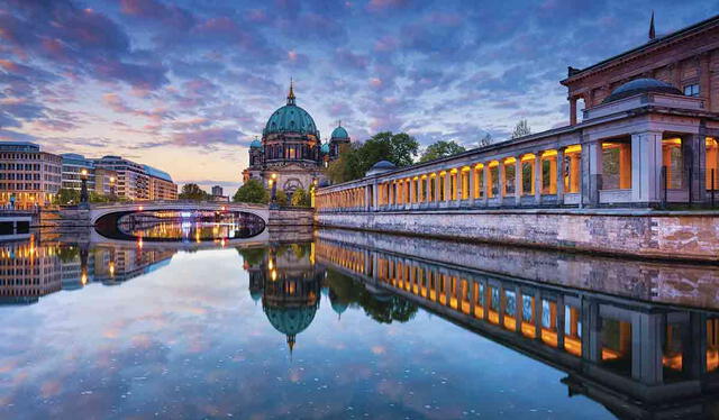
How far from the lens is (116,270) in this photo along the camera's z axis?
22.6 metres

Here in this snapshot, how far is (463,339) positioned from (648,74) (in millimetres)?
35994

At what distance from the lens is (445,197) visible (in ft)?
151

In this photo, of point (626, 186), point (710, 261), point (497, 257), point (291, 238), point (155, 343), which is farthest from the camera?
point (291, 238)

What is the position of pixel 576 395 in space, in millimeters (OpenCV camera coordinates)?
(3018, 2581, 6762)

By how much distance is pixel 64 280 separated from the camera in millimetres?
19203

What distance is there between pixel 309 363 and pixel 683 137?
25704 millimetres

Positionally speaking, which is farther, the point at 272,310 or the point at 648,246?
the point at 648,246

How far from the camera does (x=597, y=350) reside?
28.9ft

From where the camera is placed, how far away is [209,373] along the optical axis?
7.70 m

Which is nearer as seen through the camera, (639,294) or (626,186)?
(639,294)

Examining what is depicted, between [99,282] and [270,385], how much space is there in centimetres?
1430

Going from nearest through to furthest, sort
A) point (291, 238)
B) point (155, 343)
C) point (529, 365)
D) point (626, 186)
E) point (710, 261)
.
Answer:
point (529, 365), point (155, 343), point (710, 261), point (626, 186), point (291, 238)

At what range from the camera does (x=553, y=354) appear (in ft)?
28.6

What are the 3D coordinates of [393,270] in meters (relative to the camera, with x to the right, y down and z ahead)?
(1.51, 2.66, 21.53)

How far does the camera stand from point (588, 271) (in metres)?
19.0

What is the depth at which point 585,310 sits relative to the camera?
39.2ft

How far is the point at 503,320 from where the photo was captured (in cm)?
1130

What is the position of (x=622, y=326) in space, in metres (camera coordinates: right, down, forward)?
(5.62, 2.48, 10.39)

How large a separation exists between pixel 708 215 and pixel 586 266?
5382mm

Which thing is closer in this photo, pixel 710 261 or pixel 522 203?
pixel 710 261

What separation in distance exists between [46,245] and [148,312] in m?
34.5

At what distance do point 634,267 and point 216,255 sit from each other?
23.0 metres
